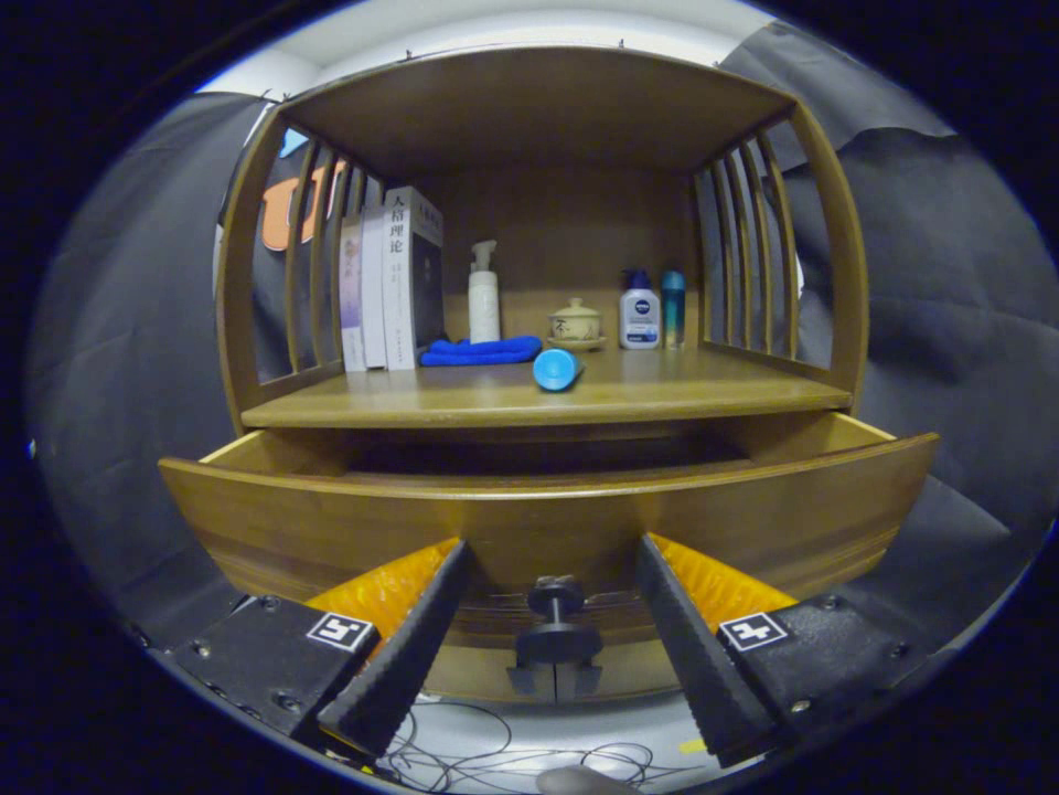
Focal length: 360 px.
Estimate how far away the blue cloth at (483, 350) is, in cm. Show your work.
True span: about 14.7 cm
Edge pixels: (422, 354), (541, 348)
Span in pixels = sqrt((541 - 422)^2 + (354 - 348)^2) = 119 px
Distance = focal length * true span / span in pixels = 360 * 14.7 / 119 = 44.5 cm
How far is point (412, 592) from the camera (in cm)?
9.2
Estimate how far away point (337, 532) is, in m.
0.131
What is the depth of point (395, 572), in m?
0.101
